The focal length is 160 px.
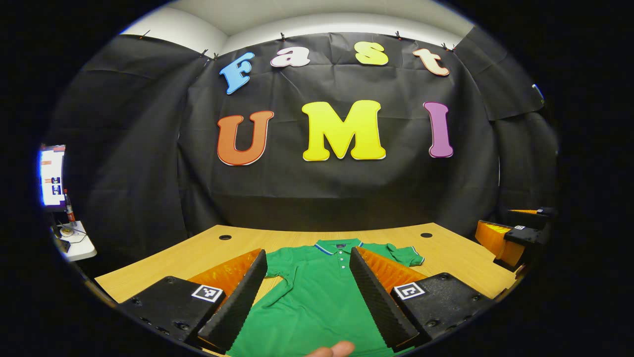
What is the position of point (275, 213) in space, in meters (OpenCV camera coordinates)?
(-0.176, 0.163, 0.650)

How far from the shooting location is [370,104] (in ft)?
1.938

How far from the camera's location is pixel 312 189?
24.86 inches

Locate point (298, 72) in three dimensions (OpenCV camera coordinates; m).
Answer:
(-0.089, -0.613, 0.615)

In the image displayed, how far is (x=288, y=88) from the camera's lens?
0.627m

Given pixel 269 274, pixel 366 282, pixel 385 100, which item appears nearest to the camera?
pixel 366 282

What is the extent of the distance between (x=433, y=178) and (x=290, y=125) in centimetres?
70.2

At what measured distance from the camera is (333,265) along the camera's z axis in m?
0.378

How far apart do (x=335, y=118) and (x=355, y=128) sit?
96mm

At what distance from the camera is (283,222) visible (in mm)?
652

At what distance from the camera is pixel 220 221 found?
0.681 metres

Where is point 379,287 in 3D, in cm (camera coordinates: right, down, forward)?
(4.1, 7.9, 7.5)

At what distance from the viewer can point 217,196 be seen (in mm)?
651

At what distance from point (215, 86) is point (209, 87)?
3.9cm

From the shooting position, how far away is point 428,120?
0.545 m

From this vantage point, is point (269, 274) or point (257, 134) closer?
point (269, 274)

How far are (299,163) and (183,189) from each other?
63.9cm

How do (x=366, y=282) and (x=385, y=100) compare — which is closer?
(x=366, y=282)

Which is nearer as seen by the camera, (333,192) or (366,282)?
(366,282)

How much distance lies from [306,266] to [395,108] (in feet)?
2.478

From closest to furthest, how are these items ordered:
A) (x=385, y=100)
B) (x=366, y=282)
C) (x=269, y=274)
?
1. (x=366, y=282)
2. (x=269, y=274)
3. (x=385, y=100)

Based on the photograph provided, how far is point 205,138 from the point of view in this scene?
0.632 meters

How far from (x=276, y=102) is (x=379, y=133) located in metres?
0.483
